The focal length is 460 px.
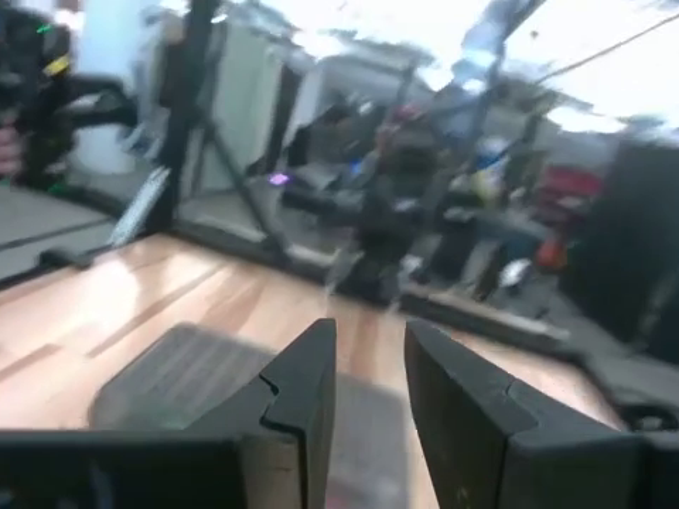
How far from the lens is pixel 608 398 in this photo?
0.64 metres

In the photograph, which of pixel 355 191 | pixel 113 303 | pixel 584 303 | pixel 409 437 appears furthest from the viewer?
pixel 584 303

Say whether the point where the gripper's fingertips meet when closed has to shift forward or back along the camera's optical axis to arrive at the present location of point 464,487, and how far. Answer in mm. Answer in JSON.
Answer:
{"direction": "back", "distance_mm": 37}

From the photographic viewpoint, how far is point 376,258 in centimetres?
74.8

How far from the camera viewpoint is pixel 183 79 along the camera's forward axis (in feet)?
2.38

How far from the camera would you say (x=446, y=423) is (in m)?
0.08

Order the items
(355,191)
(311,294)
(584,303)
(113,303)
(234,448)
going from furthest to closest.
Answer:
(584,303) → (311,294) → (355,191) → (113,303) → (234,448)

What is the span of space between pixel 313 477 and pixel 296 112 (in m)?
4.37

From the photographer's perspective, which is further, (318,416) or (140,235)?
(140,235)

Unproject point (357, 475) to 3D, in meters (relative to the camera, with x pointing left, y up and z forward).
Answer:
(-0.010, -0.134, 0.276)

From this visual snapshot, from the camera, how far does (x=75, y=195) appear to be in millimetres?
802

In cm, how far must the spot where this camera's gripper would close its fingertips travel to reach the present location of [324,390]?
3.4

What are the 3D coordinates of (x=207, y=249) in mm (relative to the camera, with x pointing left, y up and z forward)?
(226, 8, 776)

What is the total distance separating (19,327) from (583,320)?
4.63 m

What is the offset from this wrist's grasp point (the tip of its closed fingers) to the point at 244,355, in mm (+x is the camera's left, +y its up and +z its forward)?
(84, -61, 254)

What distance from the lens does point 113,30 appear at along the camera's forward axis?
140.45 inches

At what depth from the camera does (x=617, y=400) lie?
2.032 ft

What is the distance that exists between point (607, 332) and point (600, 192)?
4.072 feet

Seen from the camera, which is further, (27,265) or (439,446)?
(27,265)

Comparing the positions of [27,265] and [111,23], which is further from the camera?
[111,23]

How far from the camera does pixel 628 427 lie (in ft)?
1.91

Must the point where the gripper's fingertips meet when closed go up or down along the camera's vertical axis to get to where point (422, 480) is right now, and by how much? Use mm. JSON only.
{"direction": "down", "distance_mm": 167}

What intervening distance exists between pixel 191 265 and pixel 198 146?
0.716 feet

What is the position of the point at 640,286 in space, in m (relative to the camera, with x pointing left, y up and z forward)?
(-2.439, -0.259, 3.753)

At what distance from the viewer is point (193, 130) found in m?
0.75

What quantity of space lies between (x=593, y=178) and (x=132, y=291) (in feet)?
14.80

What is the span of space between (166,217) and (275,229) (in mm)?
191
